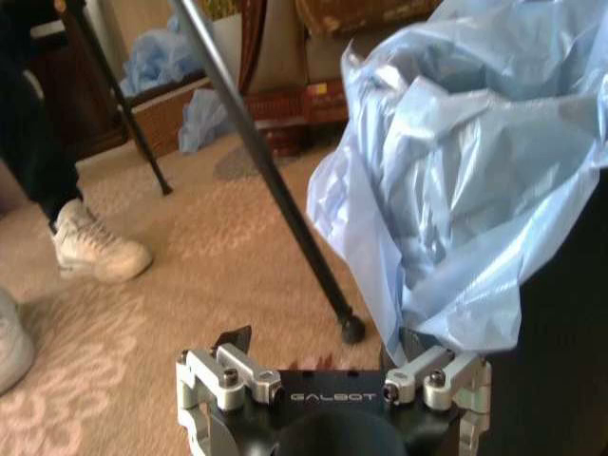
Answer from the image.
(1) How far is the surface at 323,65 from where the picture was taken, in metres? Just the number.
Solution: 0.828
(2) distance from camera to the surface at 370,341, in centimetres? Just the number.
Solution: 42.7
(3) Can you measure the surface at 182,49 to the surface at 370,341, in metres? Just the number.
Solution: 1.276
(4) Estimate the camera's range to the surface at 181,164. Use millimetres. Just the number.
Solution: 1205
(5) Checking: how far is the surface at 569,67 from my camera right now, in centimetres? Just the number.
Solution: 24.6
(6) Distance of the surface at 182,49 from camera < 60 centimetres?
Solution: no
